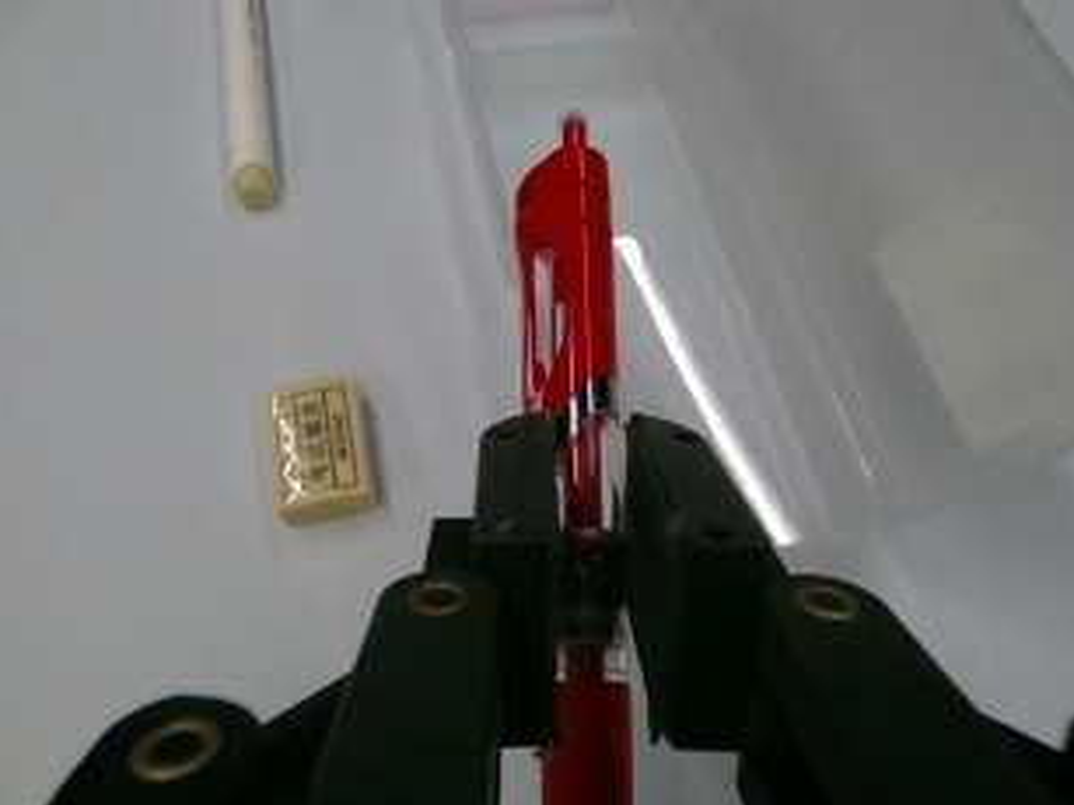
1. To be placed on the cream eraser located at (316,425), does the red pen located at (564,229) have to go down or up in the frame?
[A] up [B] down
B
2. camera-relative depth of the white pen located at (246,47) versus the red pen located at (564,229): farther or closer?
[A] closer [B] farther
B
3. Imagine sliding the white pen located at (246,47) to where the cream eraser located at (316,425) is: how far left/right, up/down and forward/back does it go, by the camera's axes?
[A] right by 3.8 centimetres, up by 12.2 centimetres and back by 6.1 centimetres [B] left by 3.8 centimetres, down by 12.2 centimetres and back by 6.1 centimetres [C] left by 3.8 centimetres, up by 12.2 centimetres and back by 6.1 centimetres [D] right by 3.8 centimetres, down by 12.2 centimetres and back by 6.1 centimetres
D
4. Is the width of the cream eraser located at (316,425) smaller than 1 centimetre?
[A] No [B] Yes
A
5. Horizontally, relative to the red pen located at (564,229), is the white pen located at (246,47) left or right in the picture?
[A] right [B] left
B
